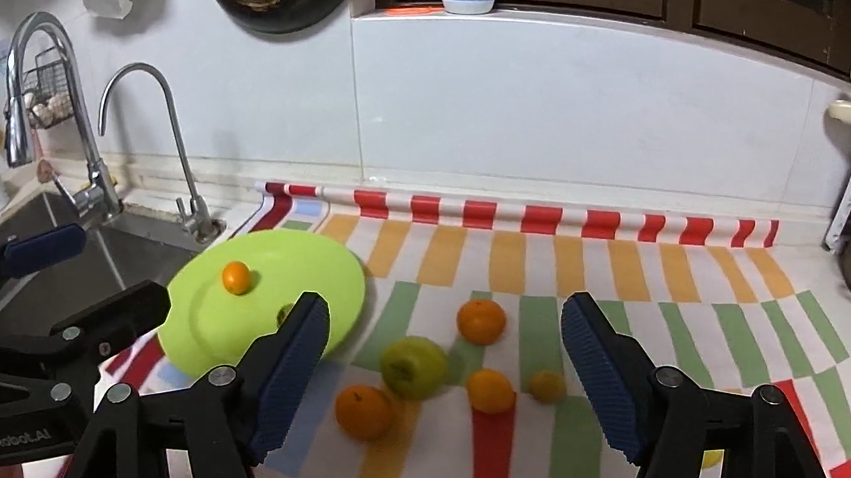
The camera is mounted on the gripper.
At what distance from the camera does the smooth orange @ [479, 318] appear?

Looks like 30.8 centimetres.

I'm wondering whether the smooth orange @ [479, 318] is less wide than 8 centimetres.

yes

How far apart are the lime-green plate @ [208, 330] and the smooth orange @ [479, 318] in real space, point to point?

The distance is about 25.6 centimetres.

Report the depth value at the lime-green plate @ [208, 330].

Maybe 30.7 centimetres.

